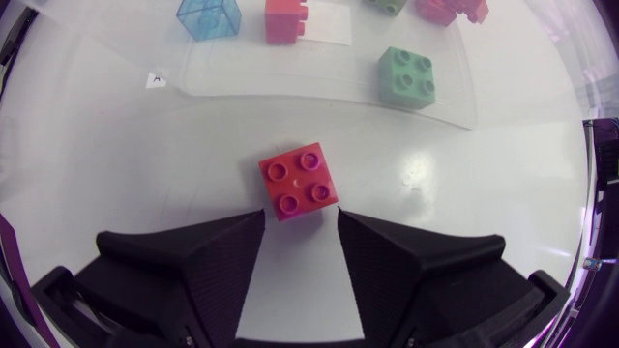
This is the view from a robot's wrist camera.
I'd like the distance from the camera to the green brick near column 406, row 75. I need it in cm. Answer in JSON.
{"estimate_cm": 11.8}

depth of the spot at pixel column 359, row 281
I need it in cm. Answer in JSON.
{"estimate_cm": 7.4}

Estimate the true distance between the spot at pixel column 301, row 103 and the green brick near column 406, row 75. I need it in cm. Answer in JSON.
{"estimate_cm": 6.9}

